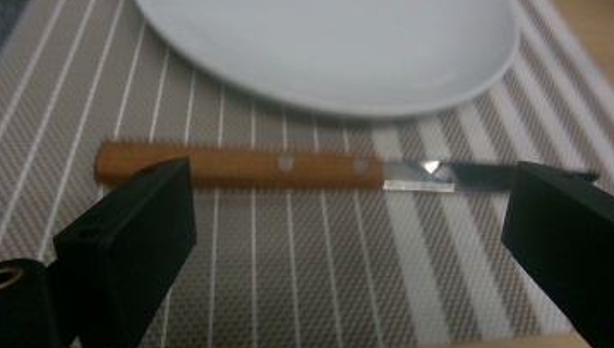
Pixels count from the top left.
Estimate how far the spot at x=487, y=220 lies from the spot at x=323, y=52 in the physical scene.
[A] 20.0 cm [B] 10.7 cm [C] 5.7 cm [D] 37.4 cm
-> B
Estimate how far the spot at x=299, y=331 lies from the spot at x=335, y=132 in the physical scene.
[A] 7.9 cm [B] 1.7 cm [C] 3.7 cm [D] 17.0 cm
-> A
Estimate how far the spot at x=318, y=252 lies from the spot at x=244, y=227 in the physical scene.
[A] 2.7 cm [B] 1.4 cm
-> A
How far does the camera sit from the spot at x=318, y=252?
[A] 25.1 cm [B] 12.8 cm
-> B
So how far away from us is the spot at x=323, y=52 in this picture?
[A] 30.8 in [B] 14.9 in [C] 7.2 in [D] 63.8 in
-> C
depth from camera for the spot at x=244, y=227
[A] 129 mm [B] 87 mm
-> A
